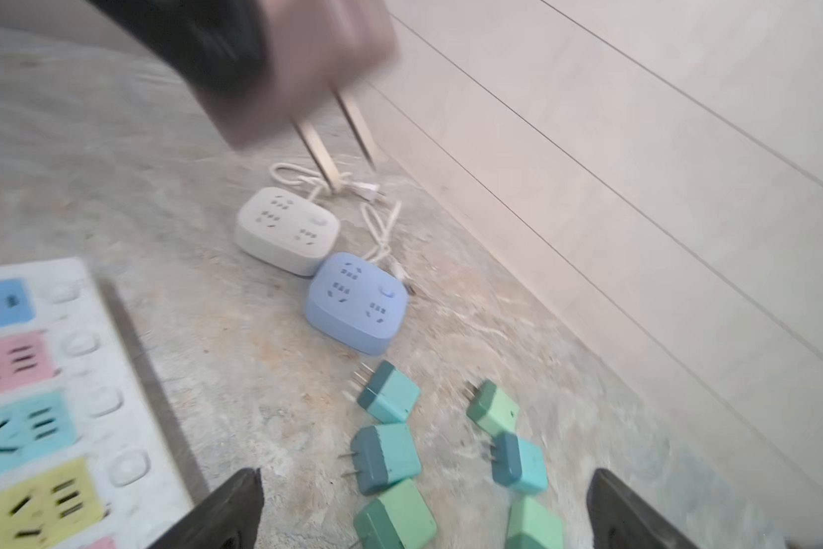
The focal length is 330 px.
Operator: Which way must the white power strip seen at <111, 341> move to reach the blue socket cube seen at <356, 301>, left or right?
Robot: right
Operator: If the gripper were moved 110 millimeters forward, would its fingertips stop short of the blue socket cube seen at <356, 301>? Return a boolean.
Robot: true
